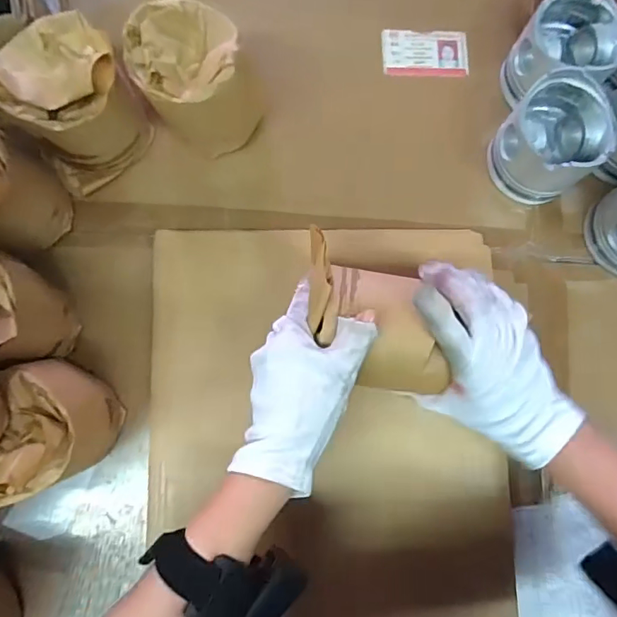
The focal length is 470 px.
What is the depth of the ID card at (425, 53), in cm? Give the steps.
Edges: (381, 52), (467, 54)
Physical span ≈ 9.2 cm
Span in pixels = √((467 − 381)² + (54 − 52)²) = 86 px
Distance from the camera = focal length × physical span / span in pixels = 470 × 9.2 / 86 = 50.3 cm
